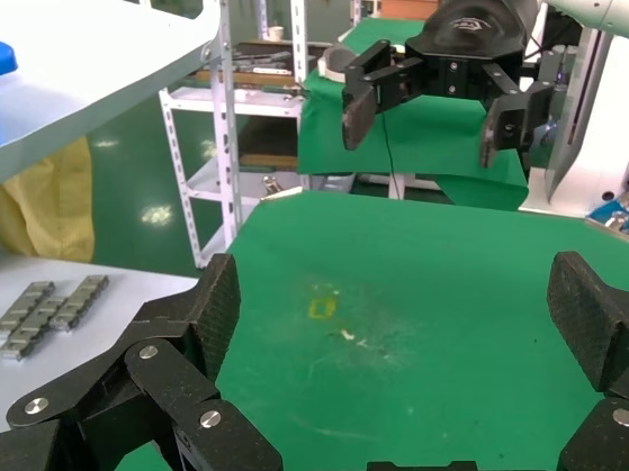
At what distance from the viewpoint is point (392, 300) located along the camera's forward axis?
2.078ft

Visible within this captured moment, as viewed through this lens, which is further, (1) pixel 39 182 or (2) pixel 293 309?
(1) pixel 39 182

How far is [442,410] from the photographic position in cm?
49.0

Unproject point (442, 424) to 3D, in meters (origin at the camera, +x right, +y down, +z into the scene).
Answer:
(0.128, 0.188, 0.476)

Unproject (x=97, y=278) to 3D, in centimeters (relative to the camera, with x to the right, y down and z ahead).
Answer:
(-34.8, 6.9, 82.3)

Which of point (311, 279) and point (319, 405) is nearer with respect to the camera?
point (319, 405)

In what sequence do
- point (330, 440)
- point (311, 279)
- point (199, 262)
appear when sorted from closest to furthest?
1. point (330, 440)
2. point (311, 279)
3. point (199, 262)

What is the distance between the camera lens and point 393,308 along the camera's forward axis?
0.620m

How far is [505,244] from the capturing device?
0.741 m

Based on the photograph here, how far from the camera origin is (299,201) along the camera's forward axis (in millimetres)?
842

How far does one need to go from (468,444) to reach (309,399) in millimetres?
162

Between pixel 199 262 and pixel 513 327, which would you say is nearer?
pixel 513 327

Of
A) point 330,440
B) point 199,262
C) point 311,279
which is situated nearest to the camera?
point 330,440

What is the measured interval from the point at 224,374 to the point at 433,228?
0.410 m

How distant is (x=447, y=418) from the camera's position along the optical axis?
1.579ft

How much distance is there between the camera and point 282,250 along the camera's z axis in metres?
0.725

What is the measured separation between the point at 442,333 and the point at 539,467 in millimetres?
183

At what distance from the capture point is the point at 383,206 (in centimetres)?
83.1

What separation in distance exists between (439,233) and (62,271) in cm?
62.9

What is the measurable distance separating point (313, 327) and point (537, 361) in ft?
0.867

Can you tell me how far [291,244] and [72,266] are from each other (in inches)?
15.85

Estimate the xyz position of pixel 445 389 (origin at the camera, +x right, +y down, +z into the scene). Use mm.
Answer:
(140, 165, 513)

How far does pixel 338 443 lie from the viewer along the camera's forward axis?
46.1 cm
